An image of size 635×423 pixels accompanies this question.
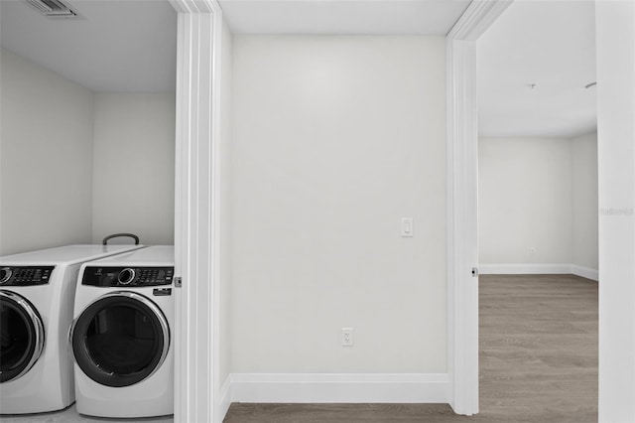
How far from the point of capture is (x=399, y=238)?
252 centimetres

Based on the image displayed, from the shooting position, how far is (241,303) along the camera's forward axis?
2.50 m

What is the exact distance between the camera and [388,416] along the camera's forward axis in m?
2.30

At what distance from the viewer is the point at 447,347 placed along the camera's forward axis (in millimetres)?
2471

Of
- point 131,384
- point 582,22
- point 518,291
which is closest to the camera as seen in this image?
point 131,384

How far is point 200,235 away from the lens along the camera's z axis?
202cm

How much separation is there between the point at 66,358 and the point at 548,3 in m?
3.65

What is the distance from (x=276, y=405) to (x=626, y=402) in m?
1.93

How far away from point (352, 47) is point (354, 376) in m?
2.12

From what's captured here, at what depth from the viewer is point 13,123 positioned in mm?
2812

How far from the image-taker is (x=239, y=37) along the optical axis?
250 cm

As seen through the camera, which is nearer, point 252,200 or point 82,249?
point 252,200

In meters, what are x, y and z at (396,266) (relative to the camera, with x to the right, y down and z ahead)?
(0.51, 0.36, 2.52)

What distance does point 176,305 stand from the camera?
2041 mm

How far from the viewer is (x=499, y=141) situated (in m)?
7.19

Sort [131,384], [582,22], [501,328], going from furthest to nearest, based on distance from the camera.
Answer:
1. [501,328]
2. [582,22]
3. [131,384]

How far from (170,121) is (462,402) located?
3218mm

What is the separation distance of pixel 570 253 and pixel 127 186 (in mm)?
7489

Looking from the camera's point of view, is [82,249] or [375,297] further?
[82,249]

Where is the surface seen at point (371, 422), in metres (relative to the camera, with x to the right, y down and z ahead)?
(0.31, 1.21, 2.23)

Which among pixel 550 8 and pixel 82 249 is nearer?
pixel 550 8

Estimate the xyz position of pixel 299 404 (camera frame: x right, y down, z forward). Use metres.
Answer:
(-0.12, 1.21, 2.44)

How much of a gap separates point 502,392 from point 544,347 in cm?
113
